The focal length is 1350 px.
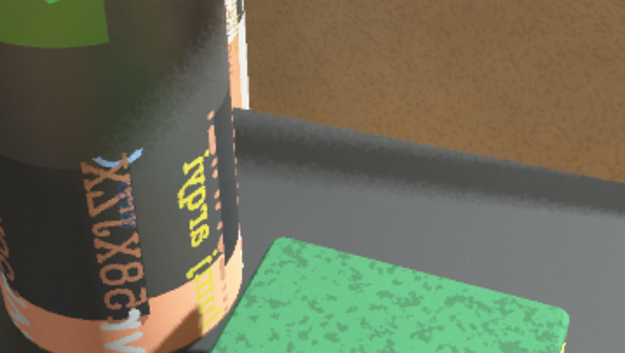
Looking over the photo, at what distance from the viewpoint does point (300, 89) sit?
678 millimetres

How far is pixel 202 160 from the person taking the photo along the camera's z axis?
0.26 meters

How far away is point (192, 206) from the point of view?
265 millimetres

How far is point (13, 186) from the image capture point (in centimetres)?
25.5

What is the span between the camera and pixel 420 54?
612mm
